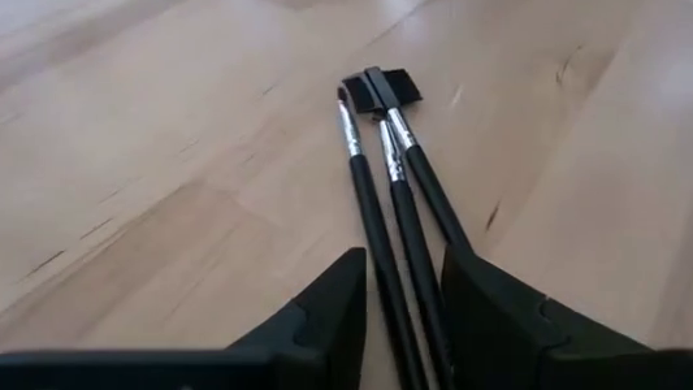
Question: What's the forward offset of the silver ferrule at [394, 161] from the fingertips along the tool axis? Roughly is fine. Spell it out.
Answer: thirty-two millimetres

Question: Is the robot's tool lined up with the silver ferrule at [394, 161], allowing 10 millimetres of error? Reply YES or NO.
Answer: NO

